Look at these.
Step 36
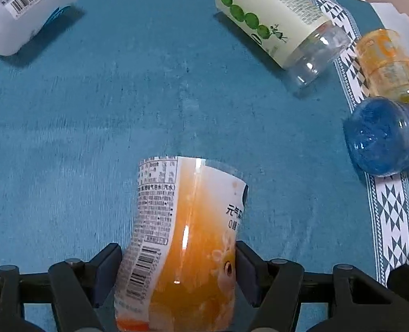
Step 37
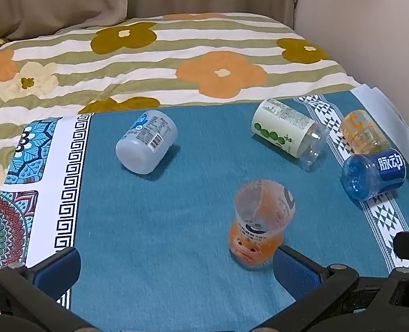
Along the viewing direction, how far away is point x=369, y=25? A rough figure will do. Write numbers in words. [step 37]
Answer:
eighty-nine centimetres
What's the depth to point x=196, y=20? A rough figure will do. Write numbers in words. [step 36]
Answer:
twenty-four centimetres
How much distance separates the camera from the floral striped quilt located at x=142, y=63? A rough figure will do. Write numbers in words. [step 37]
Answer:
ninety-eight centimetres
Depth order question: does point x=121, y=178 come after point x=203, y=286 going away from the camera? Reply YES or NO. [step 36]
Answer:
YES
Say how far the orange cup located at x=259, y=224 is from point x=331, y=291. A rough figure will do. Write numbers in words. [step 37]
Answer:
nineteen centimetres
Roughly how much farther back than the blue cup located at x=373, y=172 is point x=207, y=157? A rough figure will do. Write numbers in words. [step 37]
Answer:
eight centimetres
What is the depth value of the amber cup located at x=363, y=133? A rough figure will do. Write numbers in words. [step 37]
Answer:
forty-two centimetres
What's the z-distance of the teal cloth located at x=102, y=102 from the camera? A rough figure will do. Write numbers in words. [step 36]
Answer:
twenty centimetres
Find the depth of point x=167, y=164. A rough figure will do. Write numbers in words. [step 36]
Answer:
thirteen centimetres
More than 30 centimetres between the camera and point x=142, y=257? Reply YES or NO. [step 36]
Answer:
NO
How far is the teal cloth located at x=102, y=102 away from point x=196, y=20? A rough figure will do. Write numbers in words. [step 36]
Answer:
twelve centimetres
